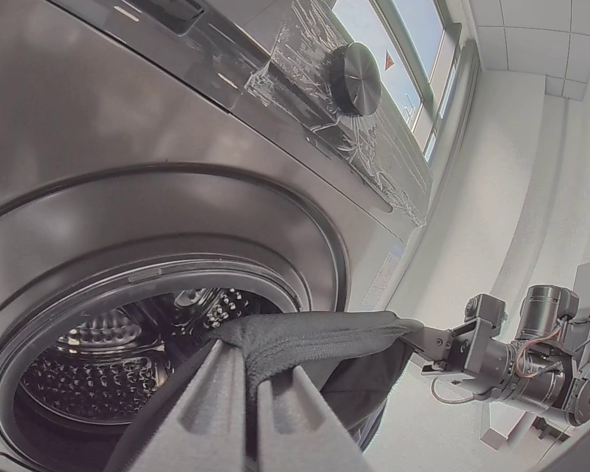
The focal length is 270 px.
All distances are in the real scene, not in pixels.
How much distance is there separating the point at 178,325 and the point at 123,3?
0.607 metres

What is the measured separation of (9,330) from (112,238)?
93 millimetres

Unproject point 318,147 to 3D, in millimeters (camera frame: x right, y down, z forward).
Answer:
(19, -68, 205)

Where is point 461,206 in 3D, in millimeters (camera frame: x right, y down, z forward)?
(1349, -189, 2071)

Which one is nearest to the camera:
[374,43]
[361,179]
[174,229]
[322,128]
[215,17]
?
[215,17]

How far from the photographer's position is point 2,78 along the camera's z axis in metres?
0.061

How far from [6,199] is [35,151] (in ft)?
0.096

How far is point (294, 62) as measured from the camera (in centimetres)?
15.3

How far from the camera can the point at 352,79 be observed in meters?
0.184

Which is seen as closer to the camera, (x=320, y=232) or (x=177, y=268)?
(x=177, y=268)

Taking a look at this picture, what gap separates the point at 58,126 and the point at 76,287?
95 millimetres

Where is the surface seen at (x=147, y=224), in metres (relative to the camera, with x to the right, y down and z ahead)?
(-0.088, -0.005, 0.149)

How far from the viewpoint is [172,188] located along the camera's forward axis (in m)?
0.149

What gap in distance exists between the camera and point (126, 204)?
0.134 metres

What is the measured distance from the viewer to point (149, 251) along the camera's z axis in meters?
0.156

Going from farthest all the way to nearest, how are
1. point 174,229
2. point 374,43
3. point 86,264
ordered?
point 374,43 > point 174,229 > point 86,264

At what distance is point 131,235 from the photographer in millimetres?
145

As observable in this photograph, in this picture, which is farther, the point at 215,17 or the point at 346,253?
the point at 346,253

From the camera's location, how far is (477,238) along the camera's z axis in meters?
1.991

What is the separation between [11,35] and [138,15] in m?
0.061

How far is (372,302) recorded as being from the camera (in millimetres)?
433

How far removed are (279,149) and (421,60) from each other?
87.47 inches

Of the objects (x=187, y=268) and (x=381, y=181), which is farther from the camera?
(x=381, y=181)
